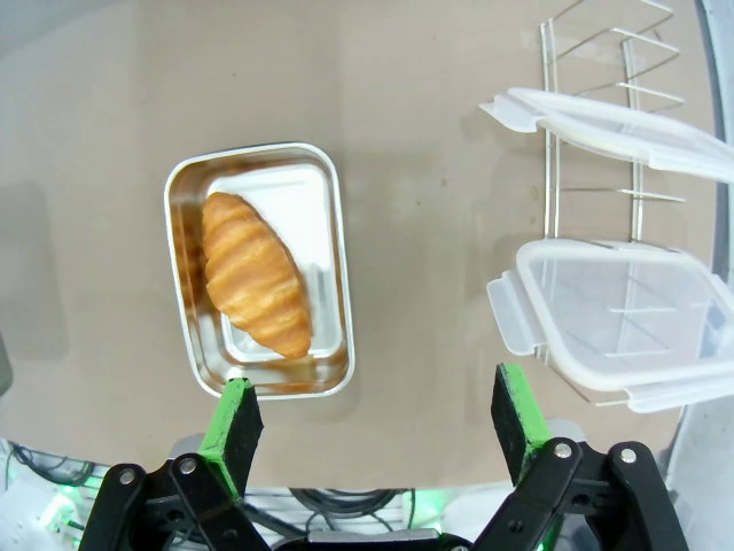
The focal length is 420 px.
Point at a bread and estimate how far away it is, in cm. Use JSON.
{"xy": [256, 286], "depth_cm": 29.5}
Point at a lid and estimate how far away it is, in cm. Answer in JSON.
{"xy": [627, 315], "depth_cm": 24.9}
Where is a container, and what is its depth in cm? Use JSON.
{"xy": [289, 180], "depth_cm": 32.0}
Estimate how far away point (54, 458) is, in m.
0.553
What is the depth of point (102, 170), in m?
0.320
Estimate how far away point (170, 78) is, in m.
0.303
